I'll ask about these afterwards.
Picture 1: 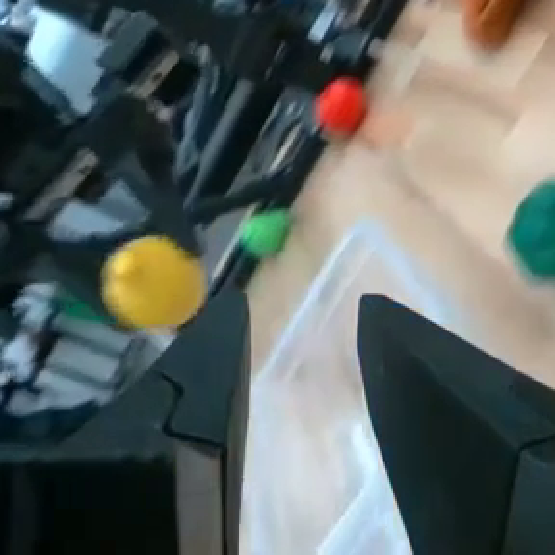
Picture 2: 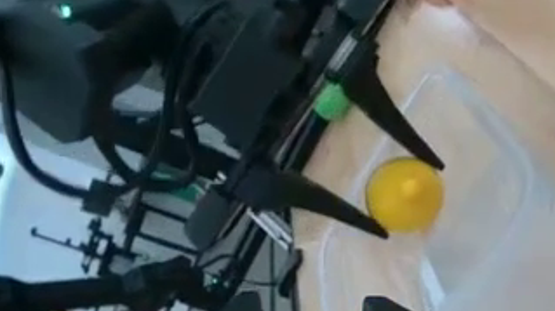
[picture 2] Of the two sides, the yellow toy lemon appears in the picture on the right.
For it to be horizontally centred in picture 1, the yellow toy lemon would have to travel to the right.
